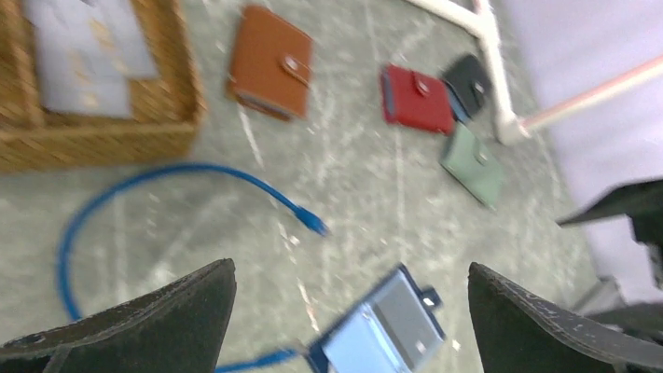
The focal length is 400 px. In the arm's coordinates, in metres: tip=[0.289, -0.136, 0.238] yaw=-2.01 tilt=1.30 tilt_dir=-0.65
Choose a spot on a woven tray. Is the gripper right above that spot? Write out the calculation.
Woven tray: pixel (25, 138)
Going straight down, the gripper lands at: (193, 318)
Offset right in the image: about -0.124 m
Offset up in the image: about 0.089 m
Image right, in the arm's axes = (cos(yaw), sin(yaw)) = (cos(-2.01), sin(-2.01)) = (-0.425, -0.905)
Image up, in the arm's axes = (-sin(yaw), cos(yaw)) = (0.905, -0.425)
Move = offset right * image right + offset up * image up = -0.124 * (-0.425, -0.905) + 0.089 * (0.905, -0.425) = (0.133, 0.074) m
Goal = tip + move = (0.289, -0.136) + (0.133, 0.074) = (0.422, -0.062) m
Length of the move = sqrt(0.133^2 + 0.074^2) = 0.152 m
Lined up (within 0.02 m)? 0.152 >= 0.02, so no
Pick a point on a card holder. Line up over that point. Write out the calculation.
Card holder: pixel (470, 163)
Going straight down, the gripper lands at: (193, 318)
Offset right in the image: about 0.329 m
Offset up in the image: about 0.231 m
Image right, in the arm's axes = (cos(yaw), sin(yaw)) = (cos(-2.01), sin(-2.01)) = (-0.425, -0.905)
Image up, in the arm's axes = (-sin(yaw), cos(yaw)) = (0.905, -0.425)
Move = offset right * image right + offset up * image up = 0.329 * (-0.425, -0.905) + 0.231 * (0.905, -0.425) = (0.069, -0.396) m
Goal = tip + move = (0.289, -0.136) + (0.069, -0.396) = (0.358, -0.532) m
Length of the move = sqrt(0.069^2 + (-0.396)^2) = 0.402 m
Lined up to begin with (within 0.02 m)? 0.402 >= 0.02, so no
